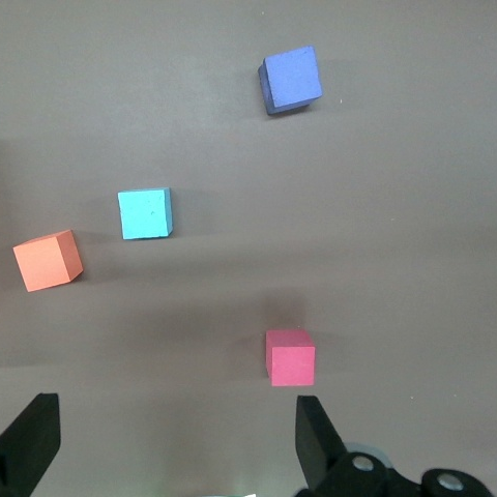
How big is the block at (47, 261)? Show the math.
Actual size ≈ 7.8 cm
Edge pixels: (20, 270), (78, 252)
Apparent size = √((78 - 20)² + (270 - 252)²) = 61 px
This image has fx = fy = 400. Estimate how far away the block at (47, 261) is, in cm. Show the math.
Depth = focal length × actual size / apparent size = 400 × 7.8 / 61 = 51.1 cm
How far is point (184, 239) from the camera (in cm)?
57.3
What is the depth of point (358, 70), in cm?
52.6
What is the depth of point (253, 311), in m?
0.59
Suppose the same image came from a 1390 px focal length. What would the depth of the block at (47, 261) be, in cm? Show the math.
Depth = focal length × actual size / apparent size = 1390 × 7.8 / 61 = 177.7 cm
